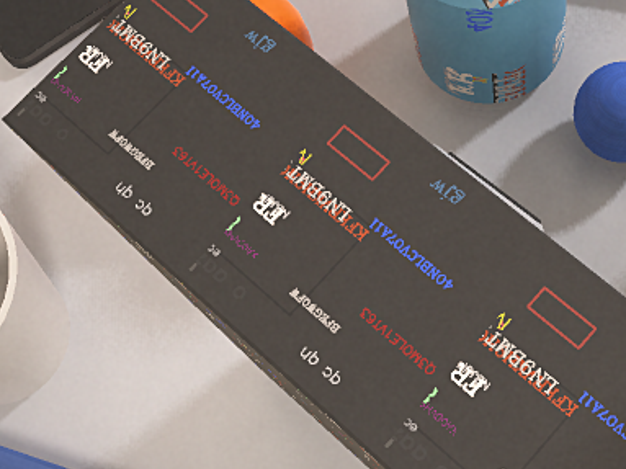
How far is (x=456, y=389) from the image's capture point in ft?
0.714

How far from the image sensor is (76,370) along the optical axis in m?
0.511

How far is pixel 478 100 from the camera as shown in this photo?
509 mm

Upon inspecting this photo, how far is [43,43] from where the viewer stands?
1.830ft

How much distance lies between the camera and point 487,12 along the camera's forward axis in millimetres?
435

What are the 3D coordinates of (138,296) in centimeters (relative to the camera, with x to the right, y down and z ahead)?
(-7.6, 2.7, 51.7)

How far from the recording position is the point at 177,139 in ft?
0.803

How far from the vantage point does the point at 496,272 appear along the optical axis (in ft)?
0.734

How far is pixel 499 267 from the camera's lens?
0.734ft

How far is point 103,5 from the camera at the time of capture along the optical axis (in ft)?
1.835
